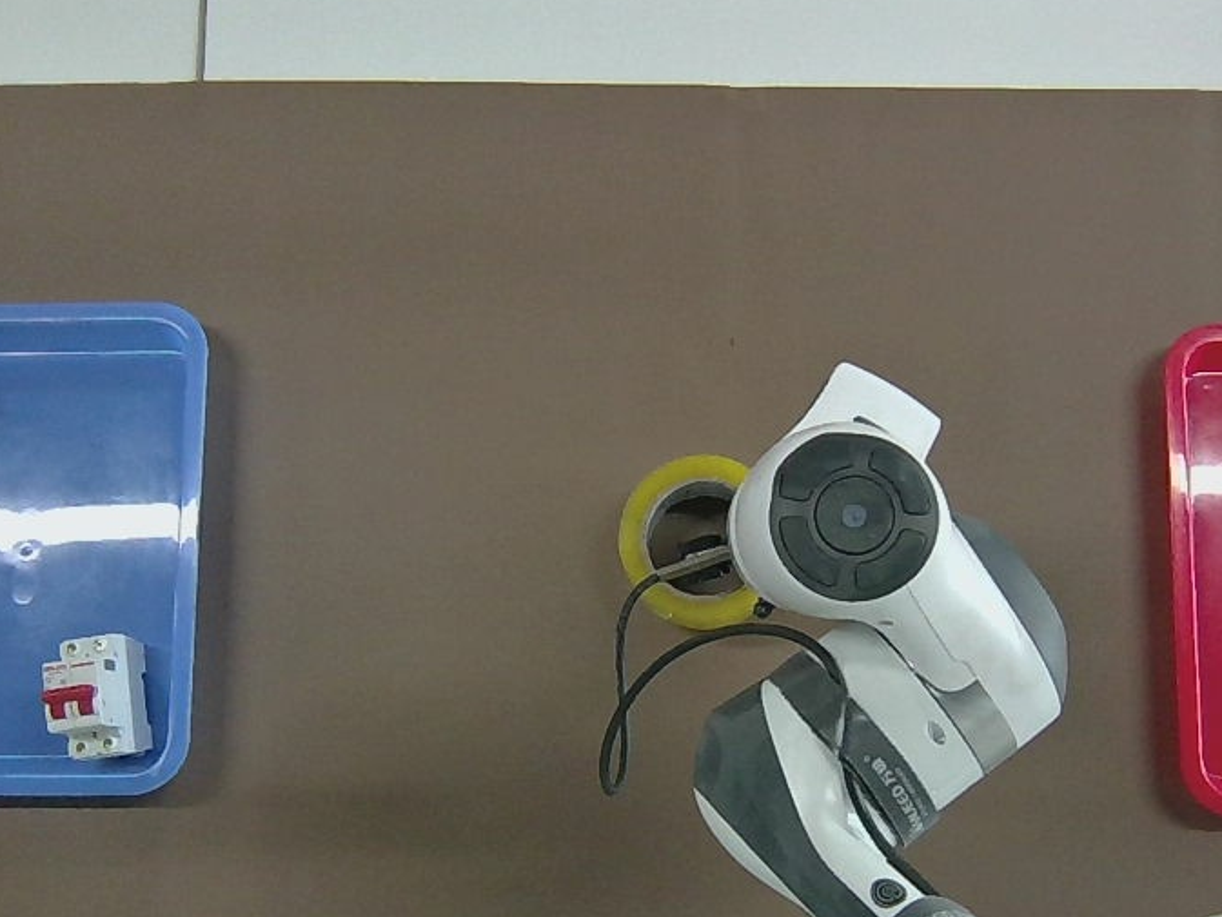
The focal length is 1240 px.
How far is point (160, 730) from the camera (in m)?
0.826
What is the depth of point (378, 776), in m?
0.847
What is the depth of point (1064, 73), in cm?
90.7
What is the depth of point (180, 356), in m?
0.864
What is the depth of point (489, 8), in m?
0.912
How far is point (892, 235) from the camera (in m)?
0.886
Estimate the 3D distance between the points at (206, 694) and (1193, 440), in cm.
69.4
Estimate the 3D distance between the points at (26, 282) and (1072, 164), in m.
0.749
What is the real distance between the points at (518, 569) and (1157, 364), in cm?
47.1
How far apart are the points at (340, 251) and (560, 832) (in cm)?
44.0
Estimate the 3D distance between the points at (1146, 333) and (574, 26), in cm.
47.1
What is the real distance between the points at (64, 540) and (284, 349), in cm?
19.9
